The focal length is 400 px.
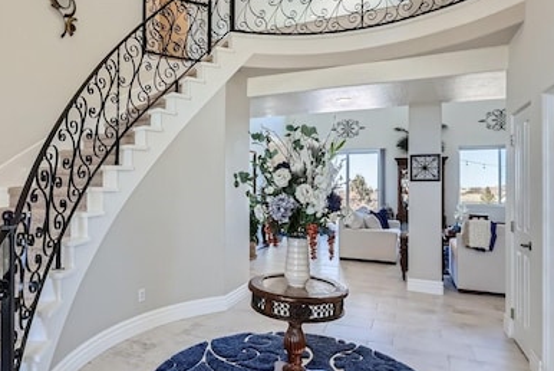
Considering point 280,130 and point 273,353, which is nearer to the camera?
point 273,353

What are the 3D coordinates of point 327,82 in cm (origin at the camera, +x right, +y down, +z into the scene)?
(61, -131, 521)

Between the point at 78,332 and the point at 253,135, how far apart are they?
2.17 meters

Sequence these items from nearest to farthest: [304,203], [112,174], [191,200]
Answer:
[304,203] → [112,174] → [191,200]

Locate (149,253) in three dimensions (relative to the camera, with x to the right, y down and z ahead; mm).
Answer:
(-1331, 708, 4000)

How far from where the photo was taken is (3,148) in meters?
3.49

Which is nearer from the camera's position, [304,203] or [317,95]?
[304,203]

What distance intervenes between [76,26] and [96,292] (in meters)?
2.92

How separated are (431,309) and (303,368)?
8.76 ft

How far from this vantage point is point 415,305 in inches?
205

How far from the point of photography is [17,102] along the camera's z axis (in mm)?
3604

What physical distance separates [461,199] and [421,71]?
7.96 metres

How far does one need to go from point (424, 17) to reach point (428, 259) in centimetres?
324

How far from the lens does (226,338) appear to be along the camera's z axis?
12.5 ft

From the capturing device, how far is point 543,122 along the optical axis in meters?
3.24

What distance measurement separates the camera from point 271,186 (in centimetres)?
278

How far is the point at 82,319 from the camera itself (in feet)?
10.4

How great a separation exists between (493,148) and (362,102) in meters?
7.29

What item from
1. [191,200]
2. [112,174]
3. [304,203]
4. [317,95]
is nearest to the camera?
[304,203]

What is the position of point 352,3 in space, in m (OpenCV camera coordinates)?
(1.58, -3.96, 8.99)

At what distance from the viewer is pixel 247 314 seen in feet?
15.1

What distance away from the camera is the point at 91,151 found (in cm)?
382

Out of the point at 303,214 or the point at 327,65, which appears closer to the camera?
the point at 303,214
